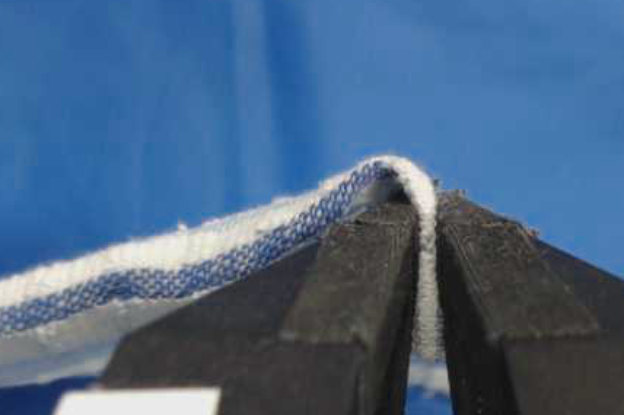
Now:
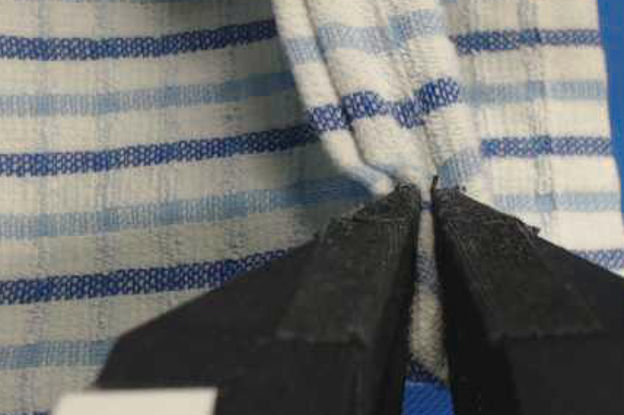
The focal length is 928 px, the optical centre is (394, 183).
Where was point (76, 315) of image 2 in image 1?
out of view
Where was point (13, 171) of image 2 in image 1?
out of view
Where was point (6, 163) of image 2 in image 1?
out of view
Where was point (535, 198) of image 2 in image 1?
out of view
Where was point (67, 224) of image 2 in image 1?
out of view
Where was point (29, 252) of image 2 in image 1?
out of view
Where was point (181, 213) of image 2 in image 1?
out of view
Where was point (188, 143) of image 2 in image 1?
out of view
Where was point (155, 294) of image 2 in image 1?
out of view
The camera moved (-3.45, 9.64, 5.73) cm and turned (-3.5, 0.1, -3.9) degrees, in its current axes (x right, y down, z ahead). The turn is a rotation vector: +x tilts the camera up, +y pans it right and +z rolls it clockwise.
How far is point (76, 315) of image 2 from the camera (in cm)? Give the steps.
Same point in image 1: out of view, so can't triangulate
Depth by eye ≈ 19.6 cm
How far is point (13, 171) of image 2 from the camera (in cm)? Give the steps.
Same point in image 1: out of view, so can't triangulate
Depth by eye ≈ 19.9 cm
